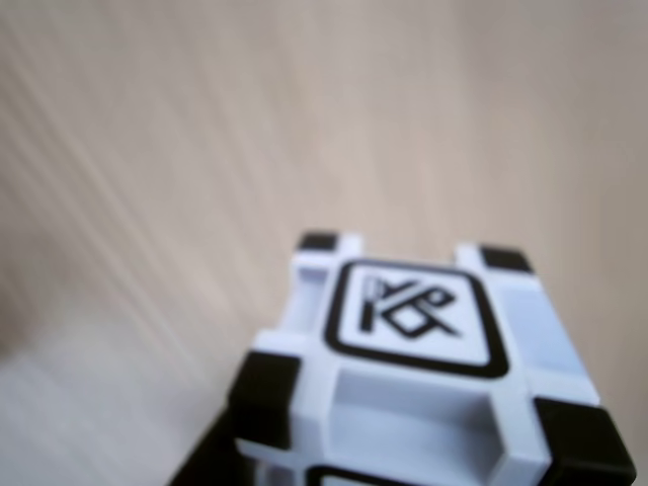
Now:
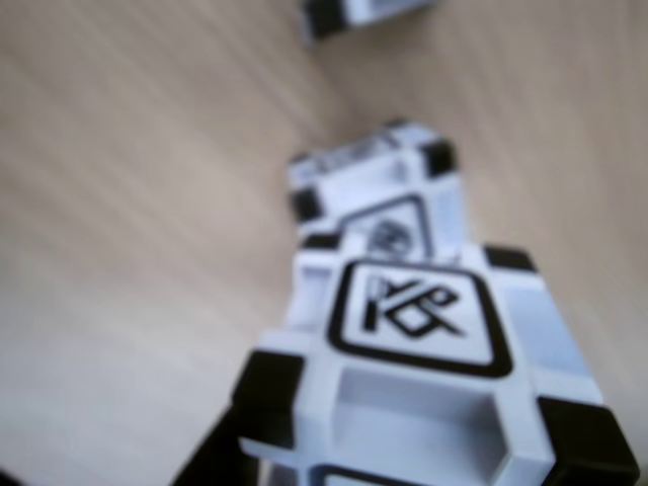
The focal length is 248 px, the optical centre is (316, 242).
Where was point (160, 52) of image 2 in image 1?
out of view
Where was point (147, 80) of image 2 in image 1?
out of view
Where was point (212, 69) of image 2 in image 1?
out of view
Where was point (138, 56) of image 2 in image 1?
out of view
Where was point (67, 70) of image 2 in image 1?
out of view
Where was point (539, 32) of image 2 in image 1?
out of view
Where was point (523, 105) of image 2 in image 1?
out of view
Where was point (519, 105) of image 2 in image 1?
out of view
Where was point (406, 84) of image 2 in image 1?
out of view
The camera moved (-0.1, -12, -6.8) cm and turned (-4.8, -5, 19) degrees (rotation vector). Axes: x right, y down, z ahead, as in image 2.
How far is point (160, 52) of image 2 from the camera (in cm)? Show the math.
Match in image 1: out of view, so can't triangulate
Estimated depth ≈ 10.0 cm
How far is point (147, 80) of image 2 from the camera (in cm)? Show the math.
Match in image 1: out of view, so can't triangulate
Estimated depth ≈ 10.3 cm
